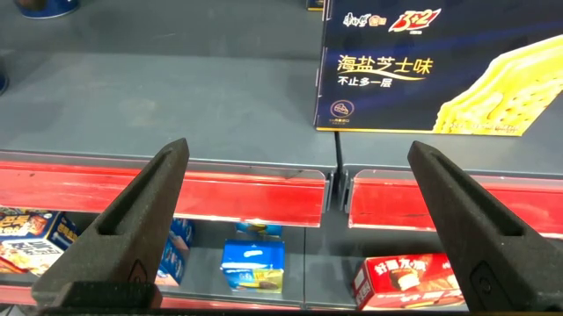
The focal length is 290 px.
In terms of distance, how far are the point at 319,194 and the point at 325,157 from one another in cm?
2.8

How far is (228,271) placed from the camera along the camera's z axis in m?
0.44

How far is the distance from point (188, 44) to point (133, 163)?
0.16 m

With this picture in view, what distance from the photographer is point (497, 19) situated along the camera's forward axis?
0.16 meters

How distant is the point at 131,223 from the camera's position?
0.08 m

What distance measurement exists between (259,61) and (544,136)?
0.25m

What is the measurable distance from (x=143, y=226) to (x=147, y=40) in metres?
0.30

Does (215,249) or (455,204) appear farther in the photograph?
(215,249)

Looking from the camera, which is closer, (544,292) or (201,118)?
(544,292)

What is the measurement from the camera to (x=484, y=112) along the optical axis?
205 mm

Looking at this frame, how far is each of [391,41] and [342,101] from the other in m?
0.05

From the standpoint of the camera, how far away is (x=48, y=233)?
44.0 centimetres

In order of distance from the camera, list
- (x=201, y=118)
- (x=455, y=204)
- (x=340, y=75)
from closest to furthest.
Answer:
(x=455, y=204) → (x=340, y=75) → (x=201, y=118)

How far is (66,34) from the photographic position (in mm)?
331

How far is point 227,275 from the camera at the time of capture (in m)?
0.45

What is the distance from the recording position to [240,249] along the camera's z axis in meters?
0.45

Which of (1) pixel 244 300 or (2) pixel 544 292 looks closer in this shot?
(2) pixel 544 292

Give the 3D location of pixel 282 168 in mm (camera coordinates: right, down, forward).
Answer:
(2, 8, 207)

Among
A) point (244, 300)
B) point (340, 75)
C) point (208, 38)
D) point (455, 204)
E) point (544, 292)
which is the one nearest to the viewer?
point (544, 292)

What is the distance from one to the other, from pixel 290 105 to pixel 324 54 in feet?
0.24

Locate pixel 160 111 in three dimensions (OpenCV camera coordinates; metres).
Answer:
(-0.102, -0.040, 0.246)

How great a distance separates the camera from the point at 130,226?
0.08 m

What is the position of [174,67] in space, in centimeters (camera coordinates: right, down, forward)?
(-10.5, -9.0, 28.6)
